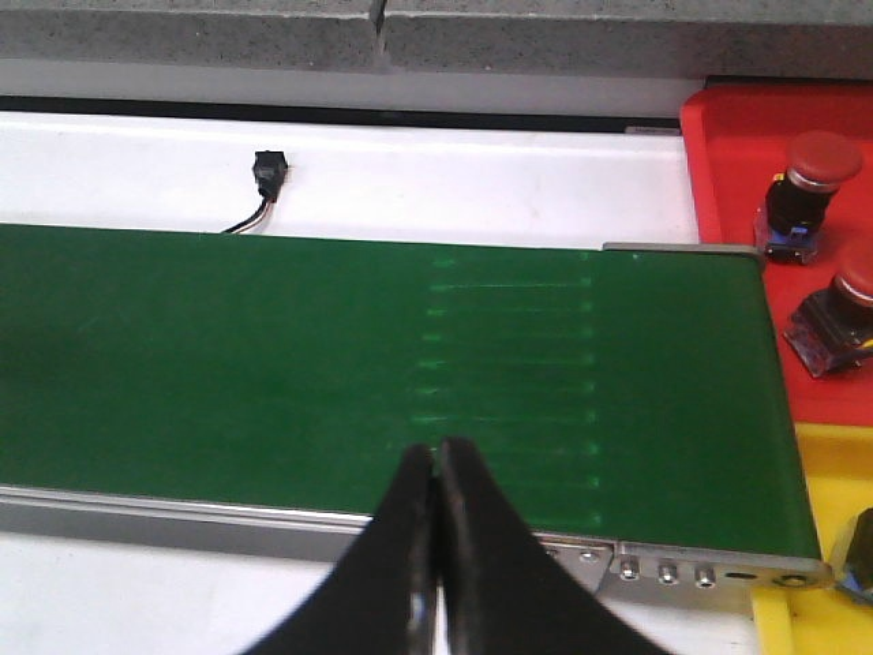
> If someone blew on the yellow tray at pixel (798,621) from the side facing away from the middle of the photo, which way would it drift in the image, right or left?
left
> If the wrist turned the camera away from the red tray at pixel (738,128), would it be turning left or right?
left
